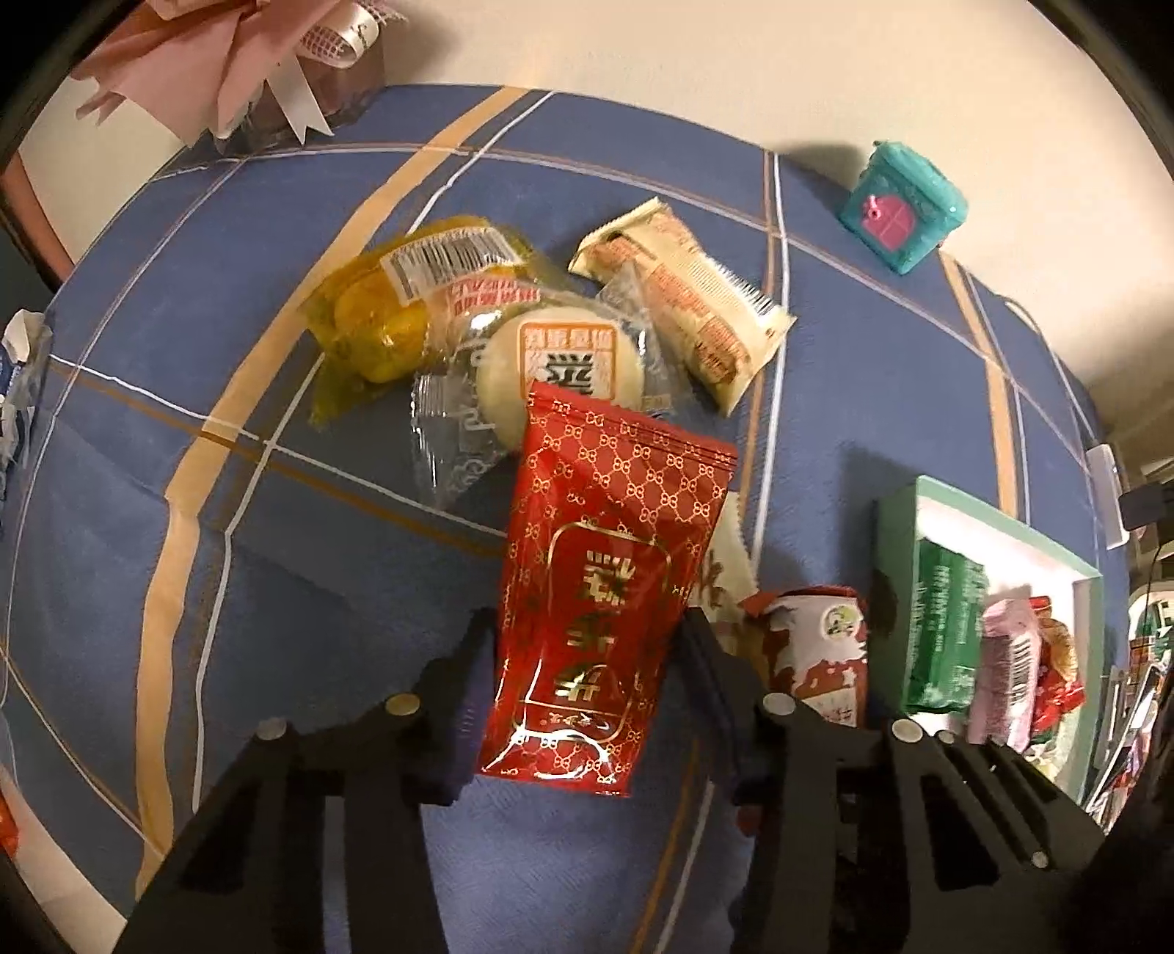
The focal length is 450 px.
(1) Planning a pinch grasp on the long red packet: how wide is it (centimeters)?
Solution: 4.7 centimetres
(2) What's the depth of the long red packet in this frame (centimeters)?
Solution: 11.2 centimetres
